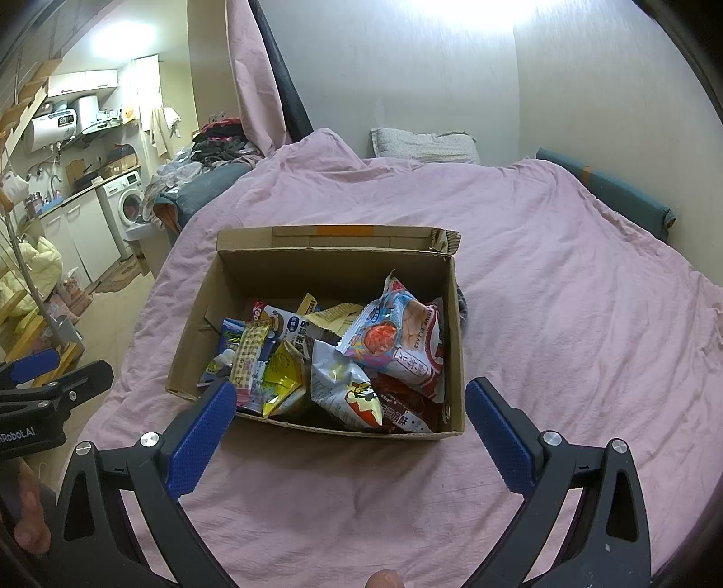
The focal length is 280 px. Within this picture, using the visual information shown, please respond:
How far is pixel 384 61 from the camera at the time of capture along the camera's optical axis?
1.146 m

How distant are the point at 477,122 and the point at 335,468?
6.006 feet

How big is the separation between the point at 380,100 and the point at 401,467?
1.702m

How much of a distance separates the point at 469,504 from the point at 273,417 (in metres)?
0.202

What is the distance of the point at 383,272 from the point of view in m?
0.316

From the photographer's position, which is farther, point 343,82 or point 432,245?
point 343,82

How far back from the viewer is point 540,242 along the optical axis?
1.757ft

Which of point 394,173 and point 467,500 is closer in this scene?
point 467,500

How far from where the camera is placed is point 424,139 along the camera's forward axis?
1.367 meters

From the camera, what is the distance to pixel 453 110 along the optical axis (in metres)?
1.295

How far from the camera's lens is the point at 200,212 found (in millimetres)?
550

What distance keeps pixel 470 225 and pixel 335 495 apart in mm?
627

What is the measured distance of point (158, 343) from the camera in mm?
393

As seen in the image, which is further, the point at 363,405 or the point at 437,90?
the point at 437,90

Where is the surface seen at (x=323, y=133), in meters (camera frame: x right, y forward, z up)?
(-0.107, 0.973, 0.674)

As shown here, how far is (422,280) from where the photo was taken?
31.3 centimetres

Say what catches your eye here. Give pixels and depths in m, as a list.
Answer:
- pink bedspread [565,294]: 0.395 m
- open cardboard box [316,272]: 0.330 m

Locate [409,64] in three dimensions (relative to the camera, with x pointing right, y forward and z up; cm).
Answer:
(34.0, 114.4, 135.9)
